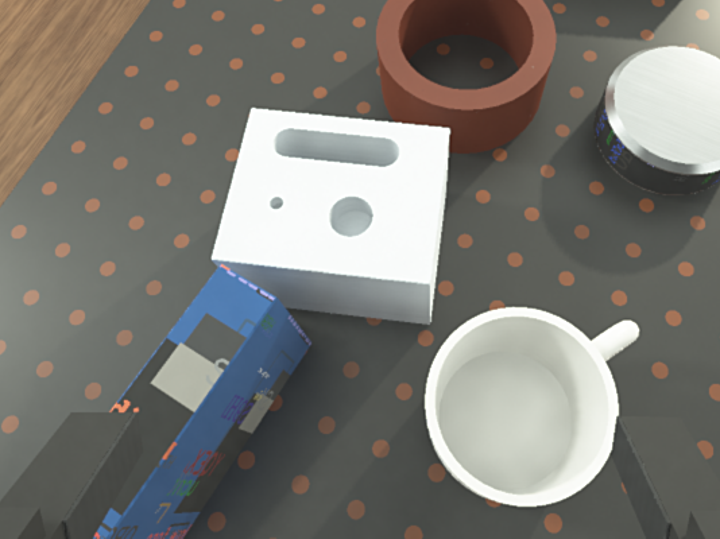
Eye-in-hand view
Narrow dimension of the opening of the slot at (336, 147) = 0.6 inches
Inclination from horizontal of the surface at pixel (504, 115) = 90°
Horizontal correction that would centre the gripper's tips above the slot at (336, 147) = 5.7 inches
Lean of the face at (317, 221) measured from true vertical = 90°
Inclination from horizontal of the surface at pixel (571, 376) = 87°
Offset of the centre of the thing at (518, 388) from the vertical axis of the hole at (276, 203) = 5.5 inches
